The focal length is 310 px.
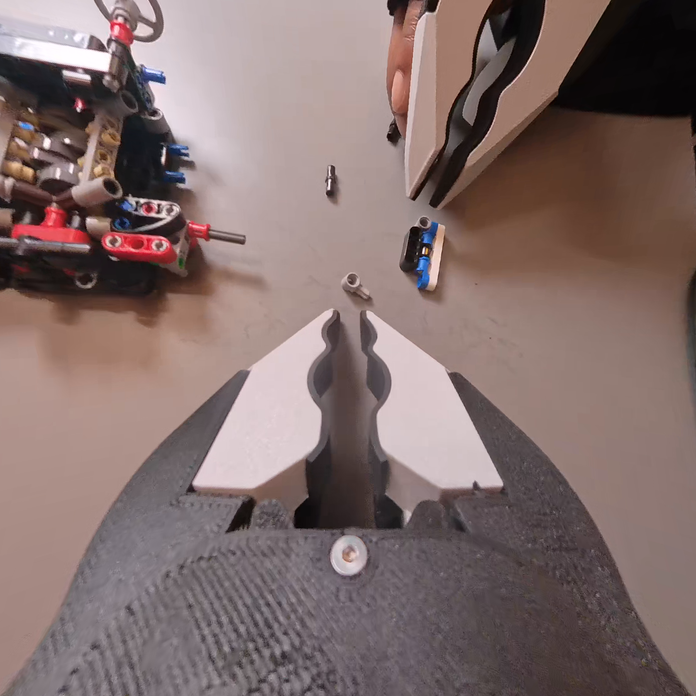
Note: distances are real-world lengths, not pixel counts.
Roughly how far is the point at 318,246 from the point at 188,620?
5.86 inches

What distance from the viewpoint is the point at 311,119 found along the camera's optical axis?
17.6 cm

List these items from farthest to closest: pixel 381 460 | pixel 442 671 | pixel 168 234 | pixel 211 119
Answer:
pixel 211 119 > pixel 168 234 > pixel 381 460 > pixel 442 671

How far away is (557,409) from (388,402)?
0.429 ft

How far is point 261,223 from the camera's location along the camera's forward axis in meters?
0.159

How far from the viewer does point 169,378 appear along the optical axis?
137 millimetres

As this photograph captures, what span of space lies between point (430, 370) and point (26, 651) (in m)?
0.171

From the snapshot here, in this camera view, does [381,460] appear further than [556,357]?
No

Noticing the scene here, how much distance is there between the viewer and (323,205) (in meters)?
0.167

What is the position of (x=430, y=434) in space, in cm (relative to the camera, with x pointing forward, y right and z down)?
(7.6, 2.0, 2.1)

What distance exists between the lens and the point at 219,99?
6.63 inches

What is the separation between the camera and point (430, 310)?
16.5 centimetres

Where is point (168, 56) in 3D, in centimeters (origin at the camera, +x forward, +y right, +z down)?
(16.8, -9.8, -15.9)

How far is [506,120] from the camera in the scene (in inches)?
5.15

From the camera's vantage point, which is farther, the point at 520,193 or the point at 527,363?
the point at 520,193

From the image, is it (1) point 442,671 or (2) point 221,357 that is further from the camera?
(2) point 221,357

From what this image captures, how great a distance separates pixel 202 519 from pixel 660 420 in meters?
0.236

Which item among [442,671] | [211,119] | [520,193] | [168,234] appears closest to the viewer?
[442,671]

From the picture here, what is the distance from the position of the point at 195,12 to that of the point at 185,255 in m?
0.158

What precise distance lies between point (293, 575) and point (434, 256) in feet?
0.500

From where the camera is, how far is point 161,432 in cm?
13.3

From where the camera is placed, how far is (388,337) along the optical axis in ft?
0.365

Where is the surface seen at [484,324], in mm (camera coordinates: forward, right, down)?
(169, 75, -13)
